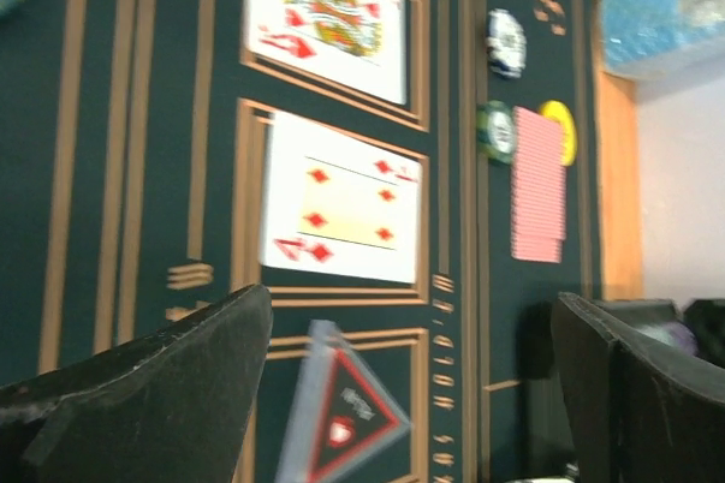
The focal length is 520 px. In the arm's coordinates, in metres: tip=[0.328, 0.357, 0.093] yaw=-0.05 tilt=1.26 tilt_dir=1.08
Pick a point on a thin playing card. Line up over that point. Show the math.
Thin playing card: at (340, 221)
Going straight down, the gripper lands at: (258, 307)
Offset right in the image ≈ 0.038 m
Offset up in the image ≈ 0.038 m
Image right, in the arm's axes = (cos(yaw), sin(yaw)) = (cos(-0.05), sin(-0.05)) = (0.999, -0.050)
Image up, in the arm's axes = (-sin(yaw), cos(yaw)) = (0.050, 0.999)
Move = offset right × image right + offset up × image up = 0.038 × (0.999, -0.050) + 0.038 × (0.050, 0.999) = (0.040, 0.036) m
Goal = tip + move = (0.328, 0.357) + (0.040, 0.036) = (0.368, 0.393) m
Distance to move = √(0.040² + 0.036²) = 0.054 m
Lined up before the move (within 0.02 m)? 0.054 ≥ 0.02, so no
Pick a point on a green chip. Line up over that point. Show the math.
Green chip: at (497, 127)
Going straight down, the gripper lands at: (258, 307)
Offset right in the image ≈ 0.156 m
Offset up in the image ≈ 0.115 m
Image right, in the arm's axes = (cos(yaw), sin(yaw)) = (cos(-0.05), sin(-0.05)) = (0.999, -0.050)
Image up, in the arm's axes = (-sin(yaw), cos(yaw)) = (0.050, 0.999)
Move = offset right × image right + offset up × image up = 0.156 × (0.999, -0.050) + 0.115 × (0.050, 0.999) = (0.162, 0.107) m
Goal = tip + move = (0.328, 0.357) + (0.162, 0.107) = (0.490, 0.464) m
Distance to move = √(0.162² + 0.107²) = 0.194 m
Lined up before the move (within 0.02 m)? 0.194 ≥ 0.02, so no
